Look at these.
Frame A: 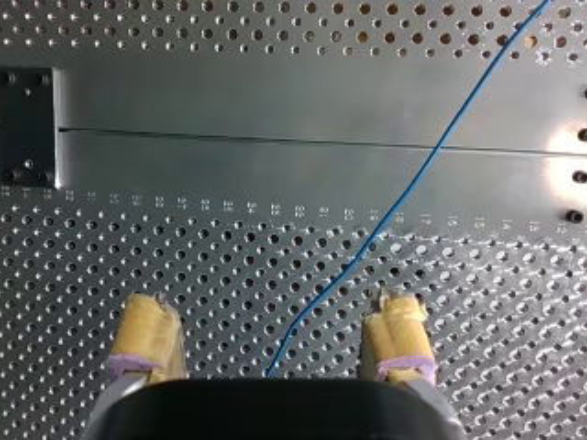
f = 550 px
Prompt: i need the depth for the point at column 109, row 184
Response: About 0.463 m.

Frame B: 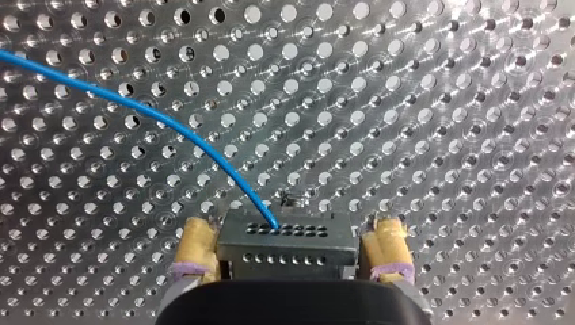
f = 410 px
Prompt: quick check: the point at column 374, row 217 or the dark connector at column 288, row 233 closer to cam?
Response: The dark connector at column 288, row 233.

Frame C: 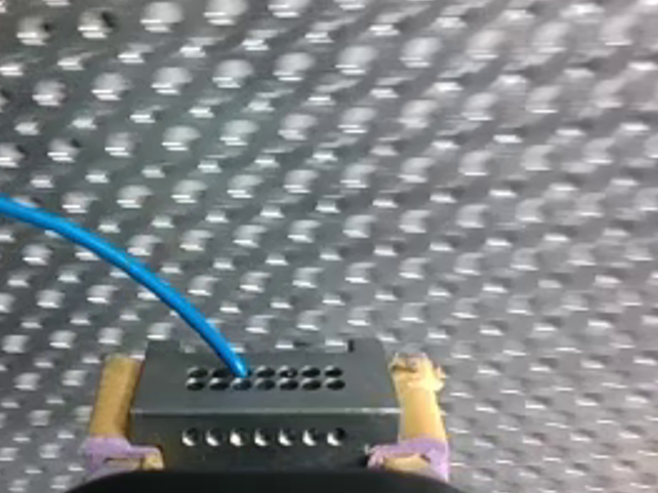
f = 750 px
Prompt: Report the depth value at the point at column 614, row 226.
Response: About 0.279 m.

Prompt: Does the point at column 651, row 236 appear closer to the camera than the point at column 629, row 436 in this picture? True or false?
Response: True.

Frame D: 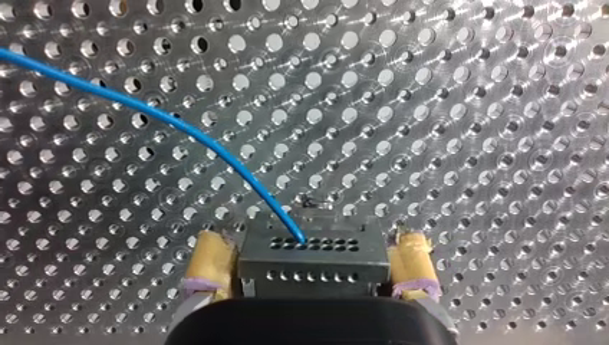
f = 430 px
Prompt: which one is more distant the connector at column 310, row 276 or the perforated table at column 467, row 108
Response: The perforated table.

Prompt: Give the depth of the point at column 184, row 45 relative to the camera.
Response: About 0.232 m.

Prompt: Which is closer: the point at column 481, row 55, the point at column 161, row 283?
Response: The point at column 481, row 55.

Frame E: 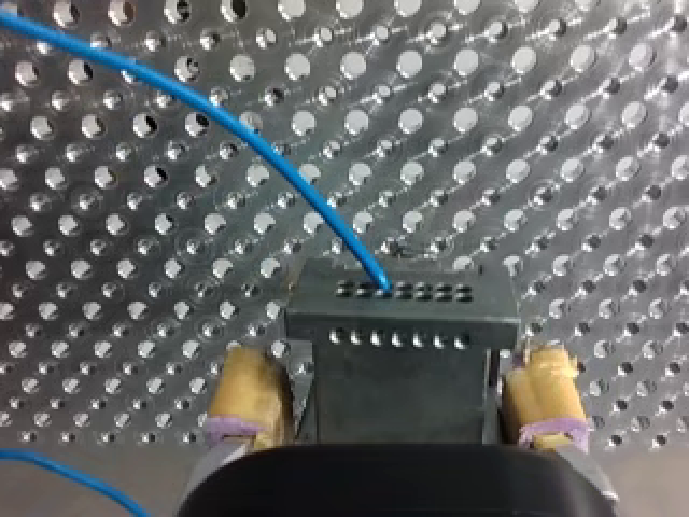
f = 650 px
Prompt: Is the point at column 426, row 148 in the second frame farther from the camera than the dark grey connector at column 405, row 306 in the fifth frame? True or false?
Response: True.

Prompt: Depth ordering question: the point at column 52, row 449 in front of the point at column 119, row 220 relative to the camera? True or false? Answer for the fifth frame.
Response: False.

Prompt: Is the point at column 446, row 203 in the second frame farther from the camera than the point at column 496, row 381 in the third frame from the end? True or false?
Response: False.

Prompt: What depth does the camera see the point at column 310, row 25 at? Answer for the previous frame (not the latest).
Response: About 0.226 m.

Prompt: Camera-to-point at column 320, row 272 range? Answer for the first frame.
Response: About 0.457 m.

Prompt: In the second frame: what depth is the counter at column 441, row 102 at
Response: About 0.243 m.

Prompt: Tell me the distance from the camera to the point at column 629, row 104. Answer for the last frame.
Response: About 0.227 m.

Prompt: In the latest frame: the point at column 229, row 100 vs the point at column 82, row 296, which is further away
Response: The point at column 82, row 296.

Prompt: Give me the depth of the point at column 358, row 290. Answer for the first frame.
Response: About 0.455 m.

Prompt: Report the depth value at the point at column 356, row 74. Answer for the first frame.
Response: About 0.427 m.

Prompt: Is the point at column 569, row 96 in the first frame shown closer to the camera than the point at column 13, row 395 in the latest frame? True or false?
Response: False.

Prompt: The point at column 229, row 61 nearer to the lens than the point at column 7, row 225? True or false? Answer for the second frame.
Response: True.

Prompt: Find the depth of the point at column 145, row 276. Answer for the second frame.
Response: About 0.300 m.

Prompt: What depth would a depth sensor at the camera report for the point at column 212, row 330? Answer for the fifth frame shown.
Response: About 0.289 m.

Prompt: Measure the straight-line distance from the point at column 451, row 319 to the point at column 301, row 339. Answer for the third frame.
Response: About 0.059 m.

